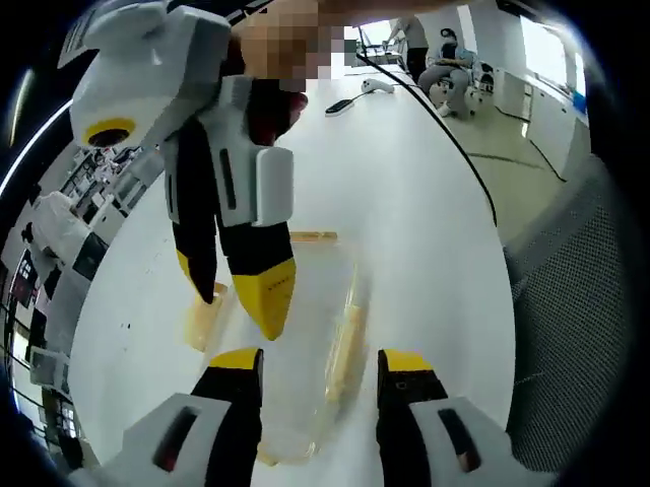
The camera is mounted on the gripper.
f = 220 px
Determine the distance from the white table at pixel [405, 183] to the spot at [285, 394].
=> Around 30.8 cm
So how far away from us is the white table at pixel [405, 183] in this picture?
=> Around 28.9 cm
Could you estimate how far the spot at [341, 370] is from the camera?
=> Around 17.4 cm
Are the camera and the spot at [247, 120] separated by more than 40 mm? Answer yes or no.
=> Yes
